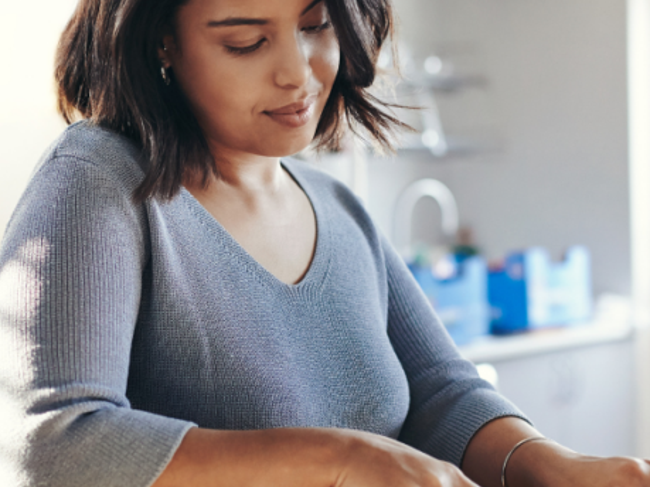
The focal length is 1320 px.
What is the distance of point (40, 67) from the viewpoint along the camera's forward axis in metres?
2.82

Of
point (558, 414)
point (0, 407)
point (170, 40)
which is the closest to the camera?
point (0, 407)

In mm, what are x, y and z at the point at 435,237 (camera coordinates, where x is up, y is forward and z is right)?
(22, 4490, 378)

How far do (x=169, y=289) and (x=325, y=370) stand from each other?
191 millimetres

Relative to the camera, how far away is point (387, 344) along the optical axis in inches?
53.0

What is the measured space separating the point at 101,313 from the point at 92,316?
0.03 feet

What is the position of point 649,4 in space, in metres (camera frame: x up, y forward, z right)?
(0.79, 4.30, 1.07)

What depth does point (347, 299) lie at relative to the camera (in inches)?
52.1

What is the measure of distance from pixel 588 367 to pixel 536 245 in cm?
63

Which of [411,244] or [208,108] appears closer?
[208,108]

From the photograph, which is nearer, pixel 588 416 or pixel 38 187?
pixel 38 187

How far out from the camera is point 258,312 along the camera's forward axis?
1.22 metres

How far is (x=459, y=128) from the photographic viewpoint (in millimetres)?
4529

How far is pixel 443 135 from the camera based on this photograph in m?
4.52

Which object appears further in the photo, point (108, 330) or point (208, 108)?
point (208, 108)

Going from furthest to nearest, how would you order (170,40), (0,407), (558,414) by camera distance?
(558,414) → (170,40) → (0,407)

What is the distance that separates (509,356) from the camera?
11.4 feet

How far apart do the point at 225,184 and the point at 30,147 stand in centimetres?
163

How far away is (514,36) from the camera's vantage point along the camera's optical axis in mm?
4434

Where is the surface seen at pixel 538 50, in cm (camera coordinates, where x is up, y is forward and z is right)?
(65, 438, 72)

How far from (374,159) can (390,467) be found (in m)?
3.19

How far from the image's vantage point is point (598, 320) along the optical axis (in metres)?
4.18

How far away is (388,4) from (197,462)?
57 cm
